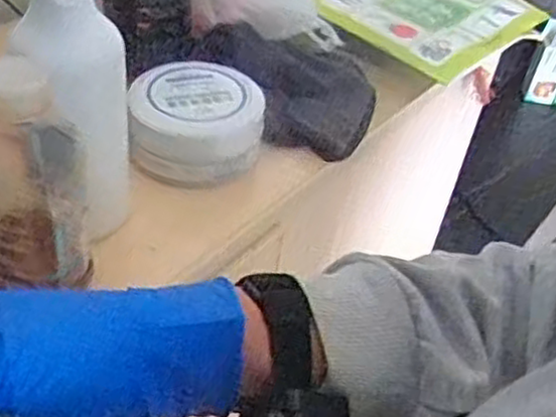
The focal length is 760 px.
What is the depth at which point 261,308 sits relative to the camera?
32.2 cm

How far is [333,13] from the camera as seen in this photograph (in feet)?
2.268

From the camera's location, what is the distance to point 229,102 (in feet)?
1.845

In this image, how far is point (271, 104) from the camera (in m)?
0.613

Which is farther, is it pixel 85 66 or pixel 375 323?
pixel 85 66

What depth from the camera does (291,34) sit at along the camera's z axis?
2.177ft

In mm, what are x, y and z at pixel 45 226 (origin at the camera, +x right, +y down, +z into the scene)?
(-127, 10, 413)

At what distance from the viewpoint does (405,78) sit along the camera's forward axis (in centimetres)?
68.6

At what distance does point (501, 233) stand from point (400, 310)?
1529 millimetres

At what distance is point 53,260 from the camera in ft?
1.412

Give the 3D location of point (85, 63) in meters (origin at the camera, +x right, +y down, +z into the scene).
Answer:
(-0.112, -0.084, 0.439)

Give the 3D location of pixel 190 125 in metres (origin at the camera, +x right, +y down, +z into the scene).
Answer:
(-0.062, -0.059, 0.537)

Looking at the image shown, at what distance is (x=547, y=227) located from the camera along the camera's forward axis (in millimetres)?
1853

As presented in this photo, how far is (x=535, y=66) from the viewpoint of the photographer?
1.544m

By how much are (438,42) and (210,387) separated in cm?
45.0

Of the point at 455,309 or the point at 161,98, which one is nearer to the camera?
the point at 455,309

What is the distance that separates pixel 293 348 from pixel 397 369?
0.151 ft

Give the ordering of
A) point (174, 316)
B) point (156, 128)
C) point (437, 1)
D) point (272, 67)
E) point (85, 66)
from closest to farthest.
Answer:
point (174, 316) < point (85, 66) < point (156, 128) < point (272, 67) < point (437, 1)

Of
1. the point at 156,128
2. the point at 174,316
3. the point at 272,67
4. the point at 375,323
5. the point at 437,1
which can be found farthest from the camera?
the point at 437,1

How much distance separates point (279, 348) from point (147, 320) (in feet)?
0.187

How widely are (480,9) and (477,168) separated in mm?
997

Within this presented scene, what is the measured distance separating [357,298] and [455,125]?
490mm
